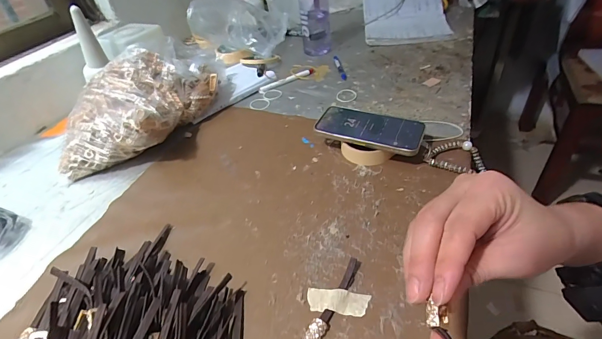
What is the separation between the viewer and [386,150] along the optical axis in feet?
1.573

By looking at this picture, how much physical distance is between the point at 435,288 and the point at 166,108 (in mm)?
495

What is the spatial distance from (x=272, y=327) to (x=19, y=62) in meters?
0.734

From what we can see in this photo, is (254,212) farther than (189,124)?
No

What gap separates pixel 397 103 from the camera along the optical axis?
61.7 cm

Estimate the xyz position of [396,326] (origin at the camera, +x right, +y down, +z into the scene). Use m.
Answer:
(0.090, 0.148, 0.318)

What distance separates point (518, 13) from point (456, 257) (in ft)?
4.296

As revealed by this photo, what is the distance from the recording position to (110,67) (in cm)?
60.9

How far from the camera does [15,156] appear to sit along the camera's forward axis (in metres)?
0.621

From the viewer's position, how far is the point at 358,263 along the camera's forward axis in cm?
37.3

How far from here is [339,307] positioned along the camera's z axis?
33.6cm

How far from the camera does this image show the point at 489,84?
138.3cm

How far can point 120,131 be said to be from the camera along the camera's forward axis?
50.3 centimetres

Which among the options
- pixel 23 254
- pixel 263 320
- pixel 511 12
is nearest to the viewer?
pixel 263 320

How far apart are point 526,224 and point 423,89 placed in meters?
0.481

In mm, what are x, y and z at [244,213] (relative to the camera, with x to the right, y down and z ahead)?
(-75, 59, 449)

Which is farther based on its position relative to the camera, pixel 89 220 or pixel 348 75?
pixel 348 75

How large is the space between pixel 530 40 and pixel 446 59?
86.6 centimetres

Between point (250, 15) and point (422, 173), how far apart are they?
0.643 metres

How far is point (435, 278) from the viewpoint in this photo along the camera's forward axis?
0.198 metres

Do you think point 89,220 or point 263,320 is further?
point 89,220

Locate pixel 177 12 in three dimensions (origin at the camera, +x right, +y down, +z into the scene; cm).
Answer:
(-36.9, -47.0, 100.5)

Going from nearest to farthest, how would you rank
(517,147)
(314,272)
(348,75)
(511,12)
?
(314,272) → (348,75) → (511,12) → (517,147)
